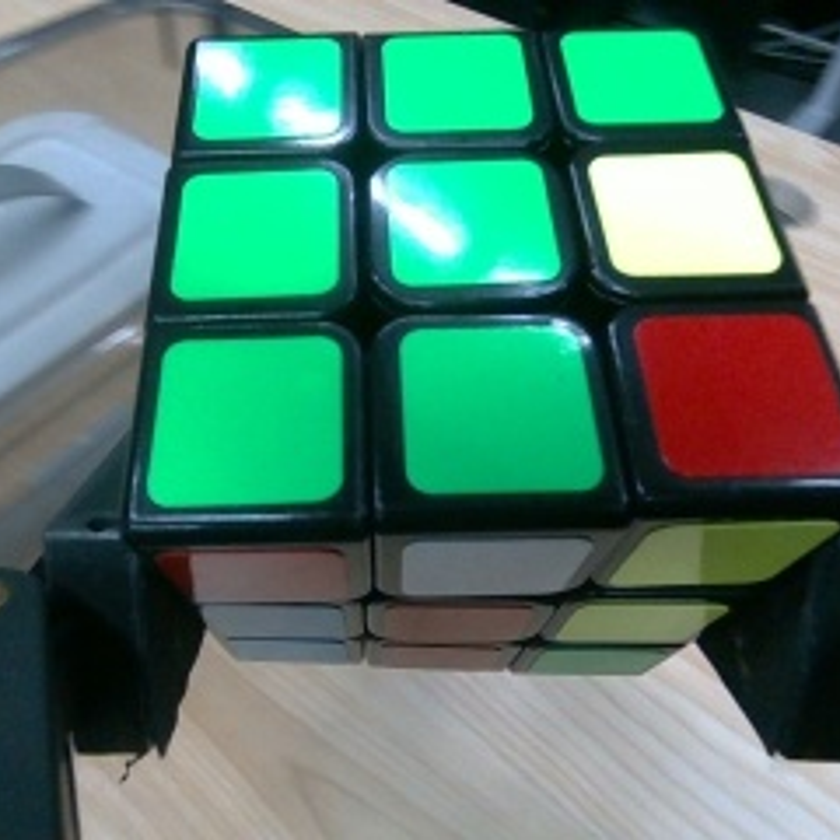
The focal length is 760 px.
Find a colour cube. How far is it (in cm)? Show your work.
Location: (502, 446)
Edges: (145, 353), (827, 353)
Size in the image = 827 - 145 = 682 px
Real size ≈ 5.1 cm
Depth = focal length × real size / size in the image = 760 × 5.1 / 682 = 5.7 cm
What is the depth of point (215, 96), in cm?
6.8
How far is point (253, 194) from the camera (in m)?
0.063
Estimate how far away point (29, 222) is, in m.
0.393
